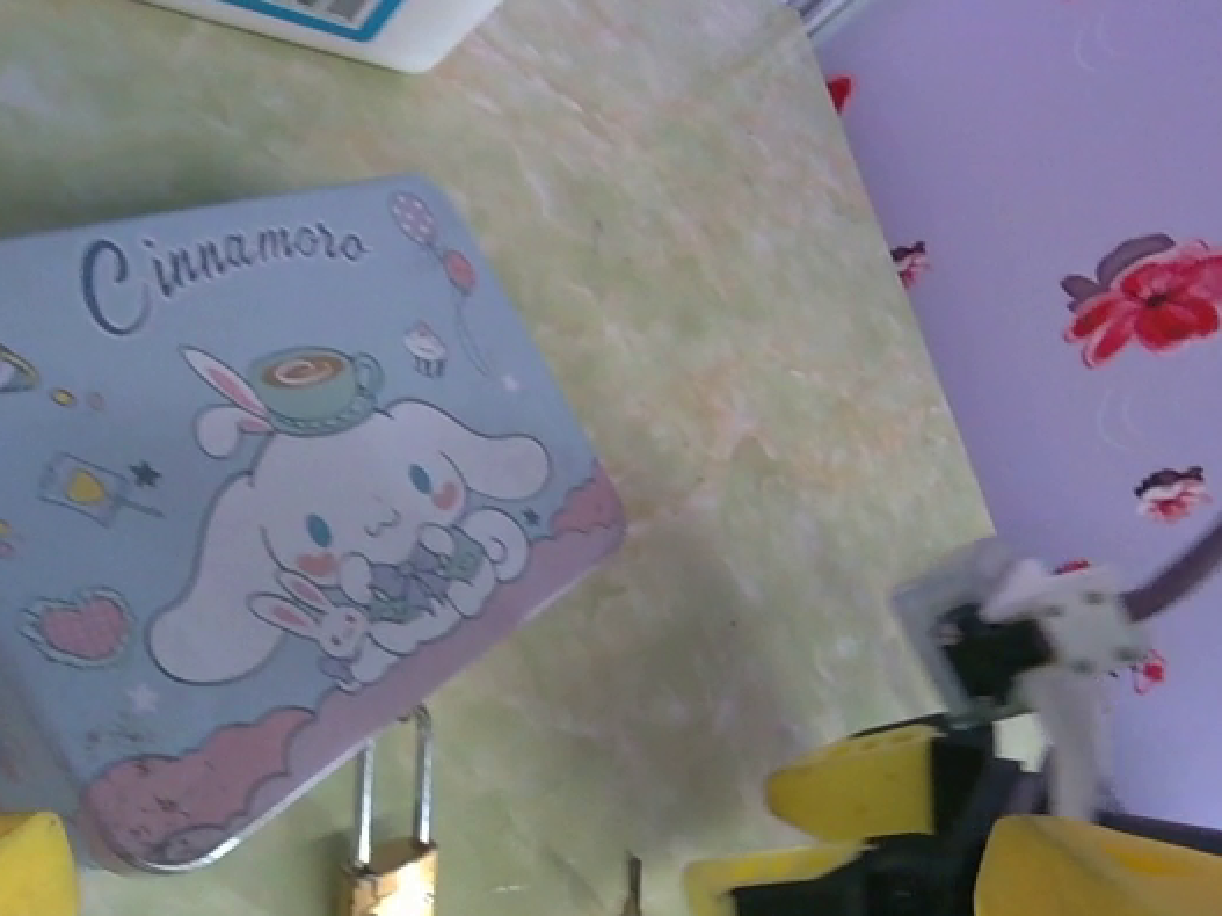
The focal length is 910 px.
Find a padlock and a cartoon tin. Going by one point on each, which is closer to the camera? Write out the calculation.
Padlock: pixel (386, 891), depth ≈ 25.1 cm
Cartoon tin: pixel (212, 520), depth ≈ 19.4 cm
Compare the depths: 19.4 < 25.1
Answer: cartoon tin
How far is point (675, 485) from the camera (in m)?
0.43
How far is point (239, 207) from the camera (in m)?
0.23
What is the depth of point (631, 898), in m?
0.33
